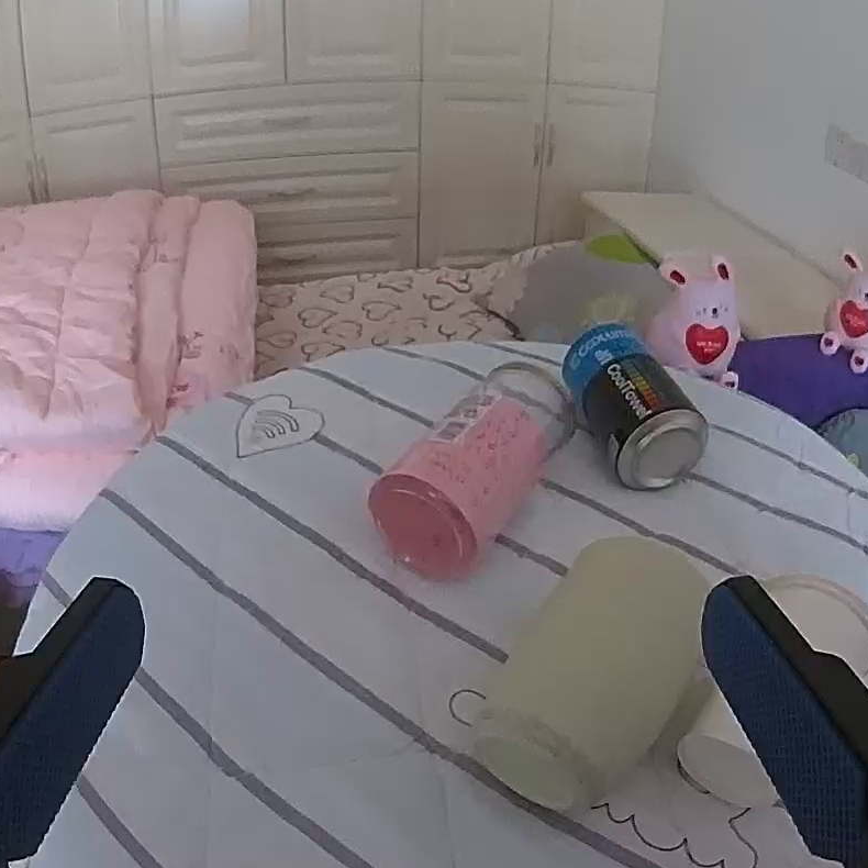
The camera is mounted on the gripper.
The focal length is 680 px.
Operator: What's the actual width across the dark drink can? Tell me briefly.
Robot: Best guess: 2.5 in.
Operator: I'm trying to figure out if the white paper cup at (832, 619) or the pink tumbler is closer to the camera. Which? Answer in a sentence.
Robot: The white paper cup is in front.
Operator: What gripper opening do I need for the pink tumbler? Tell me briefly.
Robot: 2.4 in wide.
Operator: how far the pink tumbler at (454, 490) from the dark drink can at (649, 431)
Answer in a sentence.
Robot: It's about 5.5 in.
